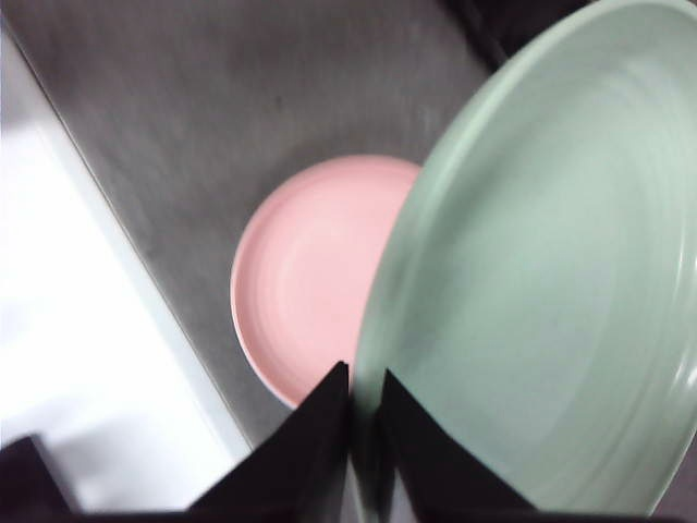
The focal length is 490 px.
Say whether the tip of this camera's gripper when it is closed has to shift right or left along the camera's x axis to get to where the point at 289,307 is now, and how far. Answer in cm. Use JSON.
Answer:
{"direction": "left", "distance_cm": 5.2}

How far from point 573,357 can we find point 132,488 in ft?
1.060

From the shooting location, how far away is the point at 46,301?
0.361 metres

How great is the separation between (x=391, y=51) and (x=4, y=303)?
0.359m

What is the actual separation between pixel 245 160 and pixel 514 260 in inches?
11.59

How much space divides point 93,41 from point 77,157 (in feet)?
0.311

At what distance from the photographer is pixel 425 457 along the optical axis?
0.078 meters

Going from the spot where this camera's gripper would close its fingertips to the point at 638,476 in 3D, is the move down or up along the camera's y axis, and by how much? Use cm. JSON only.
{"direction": "down", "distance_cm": 5.4}

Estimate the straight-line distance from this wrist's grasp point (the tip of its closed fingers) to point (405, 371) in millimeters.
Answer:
12

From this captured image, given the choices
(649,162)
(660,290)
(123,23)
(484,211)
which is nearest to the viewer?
(484,211)

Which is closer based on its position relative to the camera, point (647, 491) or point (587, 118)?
point (587, 118)

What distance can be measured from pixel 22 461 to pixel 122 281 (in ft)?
0.452

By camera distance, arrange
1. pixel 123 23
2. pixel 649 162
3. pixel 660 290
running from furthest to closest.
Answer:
pixel 123 23 > pixel 660 290 > pixel 649 162

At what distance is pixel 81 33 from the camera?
0.388m

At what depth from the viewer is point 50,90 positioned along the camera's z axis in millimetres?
380

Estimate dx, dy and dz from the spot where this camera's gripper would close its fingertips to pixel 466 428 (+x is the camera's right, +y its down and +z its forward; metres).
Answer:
(0.032, 0.021, 0.025)

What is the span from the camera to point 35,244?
364 millimetres

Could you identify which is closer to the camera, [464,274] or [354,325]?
[464,274]

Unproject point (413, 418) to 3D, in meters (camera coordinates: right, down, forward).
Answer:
(0.010, 0.029, 0.090)

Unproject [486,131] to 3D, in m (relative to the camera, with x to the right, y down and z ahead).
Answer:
(0.031, -0.031, 0.118)

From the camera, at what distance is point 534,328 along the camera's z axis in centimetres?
15.6

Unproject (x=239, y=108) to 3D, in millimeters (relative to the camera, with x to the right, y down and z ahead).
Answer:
(-95, -122, 396)

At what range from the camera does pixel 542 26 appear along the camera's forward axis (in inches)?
16.34

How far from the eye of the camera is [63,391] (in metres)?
0.355

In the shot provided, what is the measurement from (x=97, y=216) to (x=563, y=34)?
35.8 cm

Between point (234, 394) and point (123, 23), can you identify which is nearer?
point (234, 394)

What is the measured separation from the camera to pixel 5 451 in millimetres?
333
